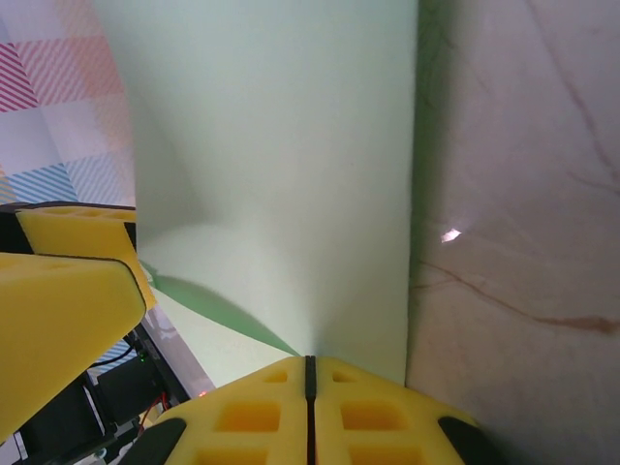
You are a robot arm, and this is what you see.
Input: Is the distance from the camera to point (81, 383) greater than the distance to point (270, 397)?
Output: Yes.
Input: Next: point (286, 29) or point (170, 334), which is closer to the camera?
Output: point (286, 29)
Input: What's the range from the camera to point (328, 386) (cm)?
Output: 7.4
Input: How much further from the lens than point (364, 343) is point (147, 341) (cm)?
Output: 37.7
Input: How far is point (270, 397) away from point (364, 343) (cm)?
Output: 2.1
